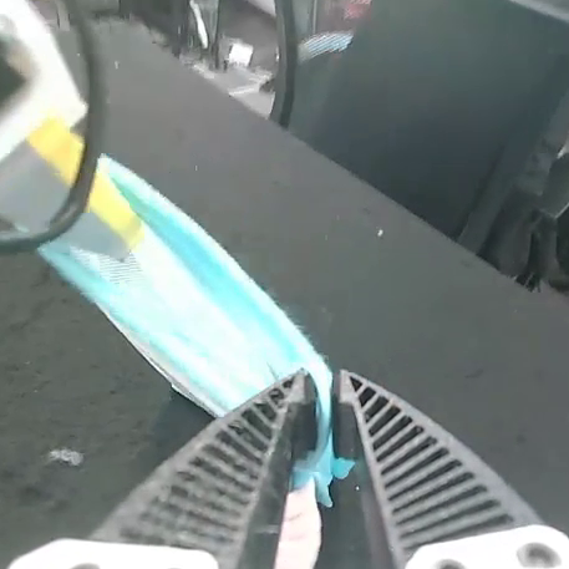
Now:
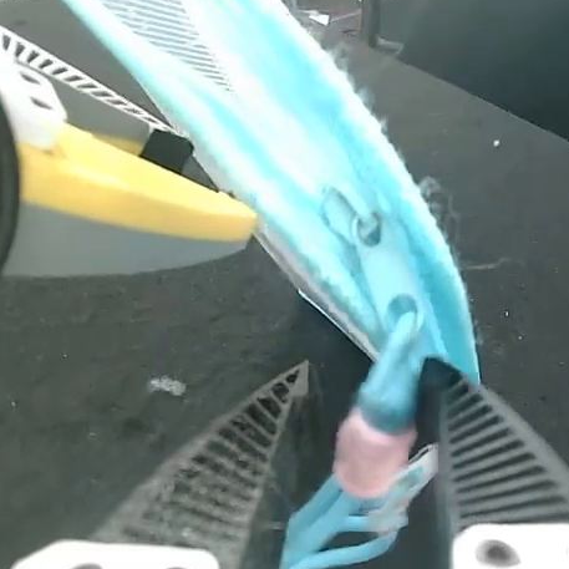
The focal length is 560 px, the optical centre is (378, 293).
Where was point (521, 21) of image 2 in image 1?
[417, 109]
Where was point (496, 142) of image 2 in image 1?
[380, 232]
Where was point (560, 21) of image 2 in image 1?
[450, 115]
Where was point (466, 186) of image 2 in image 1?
[350, 272]
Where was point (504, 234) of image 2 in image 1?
[377, 319]
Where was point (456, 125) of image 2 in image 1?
[347, 212]
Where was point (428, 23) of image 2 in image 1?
[338, 96]
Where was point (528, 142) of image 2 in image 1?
[407, 233]
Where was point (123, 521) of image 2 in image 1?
on the gripper
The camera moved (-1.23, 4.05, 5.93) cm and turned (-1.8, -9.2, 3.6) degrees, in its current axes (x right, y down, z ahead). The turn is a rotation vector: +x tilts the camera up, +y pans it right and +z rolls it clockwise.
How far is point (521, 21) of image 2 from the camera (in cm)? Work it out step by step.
Match in image 1: (417, 109)
Lens distortion: small
Without the rotation = (417, 109) rotated by (1.8, 9.2, -3.6) degrees = (497, 80)
Disparity in y = 80 - 21 = 59 px
Pixels from centre = 80 - 293 = -213 px
Depth = (focal length * move down - pixels from centre * move ahead) / disparity = (560 * 4.05 - (-213) * 5.93) / 59 = (2268 - (-1263.09)) / 59 = 3531.09 / 59 = 59.8 cm
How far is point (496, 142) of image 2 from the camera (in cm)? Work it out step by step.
Match in image 1: (380, 232)
Lens distortion: small
Without the rotation = (380, 232) rotated by (1.8, 9.2, -3.6) degrees = (466, 210)
Disparity in y = 210 - 142 = 68 px
Pixels from centre = 210 - 293 = -83 px
Depth = (focal length * move down - pixels from centre * move ahead) / disparity = (560 * 4.05 - (-83) * 5.93) / 68 = (2268 - (-492.19)) / 68 = 2760.19 / 68 = 40.6 cm
